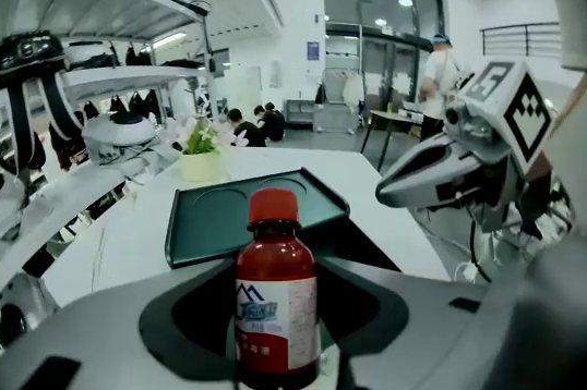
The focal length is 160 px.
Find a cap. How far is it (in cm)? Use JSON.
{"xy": [270, 204], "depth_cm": 8.8}
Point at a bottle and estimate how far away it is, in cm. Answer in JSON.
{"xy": [265, 296], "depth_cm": 7.0}
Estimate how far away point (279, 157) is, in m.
0.587
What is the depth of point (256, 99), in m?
3.914
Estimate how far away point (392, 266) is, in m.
0.155
